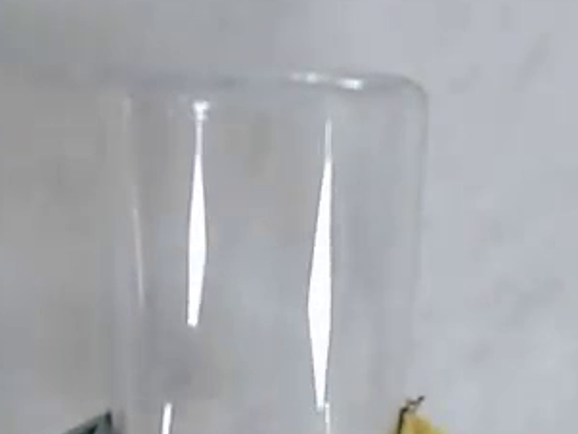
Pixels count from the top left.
Question: How far do you reckon the spot at (511,18) is from the spot at (567,373)? (Unit: centimetres) Digits only.
Answer: 6.6

Question: I'd like the distance from the camera to the spot at (511,18). (Unit: centimetres) Digits only.
Answer: 16.3

Question: Report the depth value at the spot at (92,98). (Unit: centimetres) Digits only.
Answer: 15.6

Question: camera to the spot at (4,155) distance pls
(Unit: centimetres) Digits only.
Answer: 15.4

Question: Depth to the spot at (198,62), please. (Unit: centimetres) Digits only.
Answer: 15.8

Question: Quick sanity check: the spot at (567,373) more than 34 centimeters out from the camera? Yes or no?
Answer: No

